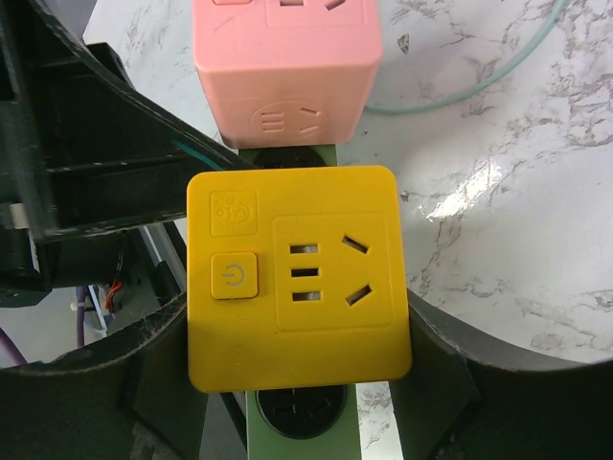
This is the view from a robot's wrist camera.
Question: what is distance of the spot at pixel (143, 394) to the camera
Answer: 7.5 cm

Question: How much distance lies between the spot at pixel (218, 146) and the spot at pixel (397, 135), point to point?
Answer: 10.5 cm

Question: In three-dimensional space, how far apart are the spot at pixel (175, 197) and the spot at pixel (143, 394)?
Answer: 8.7 cm

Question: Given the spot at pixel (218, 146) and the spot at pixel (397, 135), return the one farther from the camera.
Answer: the spot at pixel (397, 135)

